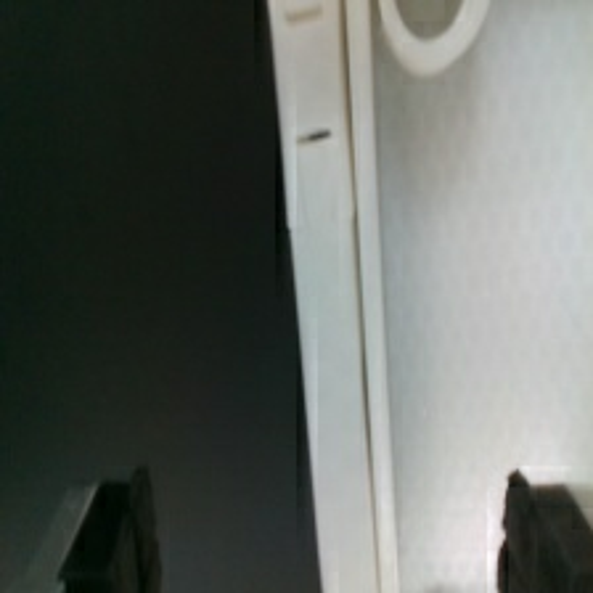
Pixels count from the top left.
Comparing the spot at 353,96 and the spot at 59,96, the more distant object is the spot at 59,96.
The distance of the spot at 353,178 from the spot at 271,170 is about 4 centimeters.
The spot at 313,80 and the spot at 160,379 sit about 11 centimeters from each other.
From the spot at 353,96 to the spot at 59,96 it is 13 centimeters.
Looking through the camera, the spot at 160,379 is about 19 centimeters away.
